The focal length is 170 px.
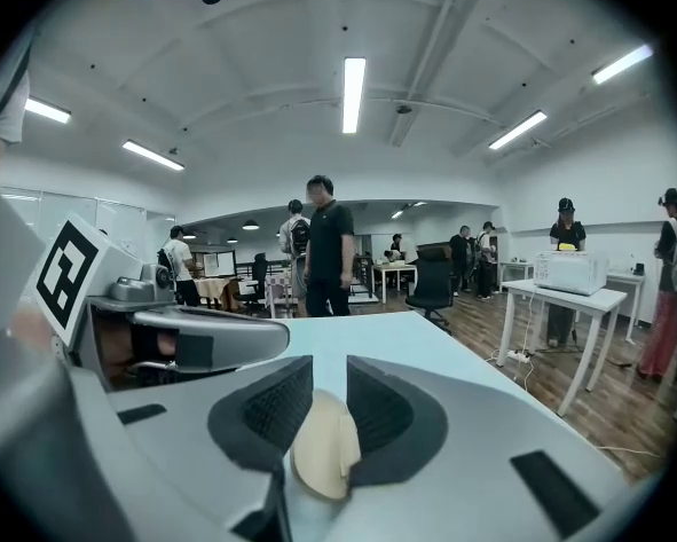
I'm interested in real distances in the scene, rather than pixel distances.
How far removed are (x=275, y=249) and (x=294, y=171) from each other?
7.790ft

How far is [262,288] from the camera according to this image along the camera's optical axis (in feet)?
9.040

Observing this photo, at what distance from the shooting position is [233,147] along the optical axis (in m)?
2.881

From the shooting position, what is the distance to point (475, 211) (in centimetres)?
404.8

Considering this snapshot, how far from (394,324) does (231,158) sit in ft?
14.705

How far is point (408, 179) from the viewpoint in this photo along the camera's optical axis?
326.6 cm

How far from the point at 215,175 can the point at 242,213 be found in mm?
1184

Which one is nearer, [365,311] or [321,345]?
[321,345]

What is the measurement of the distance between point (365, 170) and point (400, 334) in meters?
3.540

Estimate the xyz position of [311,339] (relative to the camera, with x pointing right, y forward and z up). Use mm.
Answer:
(-88, 530, -222)

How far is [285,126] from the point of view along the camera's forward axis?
102.89 inches

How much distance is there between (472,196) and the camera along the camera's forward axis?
10.745 feet

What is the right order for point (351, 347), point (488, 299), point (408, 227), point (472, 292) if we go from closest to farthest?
1. point (351, 347)
2. point (488, 299)
3. point (472, 292)
4. point (408, 227)

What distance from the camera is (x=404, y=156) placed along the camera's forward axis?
3.192 m

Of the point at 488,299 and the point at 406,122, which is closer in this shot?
the point at 406,122

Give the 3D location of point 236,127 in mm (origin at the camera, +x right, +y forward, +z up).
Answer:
(-1856, 2358, 2683)

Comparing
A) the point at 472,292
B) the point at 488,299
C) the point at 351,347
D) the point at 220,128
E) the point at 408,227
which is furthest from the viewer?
the point at 408,227

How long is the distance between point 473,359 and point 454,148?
4.596 meters

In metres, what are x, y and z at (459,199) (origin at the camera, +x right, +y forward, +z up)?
(2.727, 3.296, 1.587)

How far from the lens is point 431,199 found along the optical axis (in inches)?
130.48

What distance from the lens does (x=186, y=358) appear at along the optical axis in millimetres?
80

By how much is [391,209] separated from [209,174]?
5260mm

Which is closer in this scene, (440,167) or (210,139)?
(210,139)
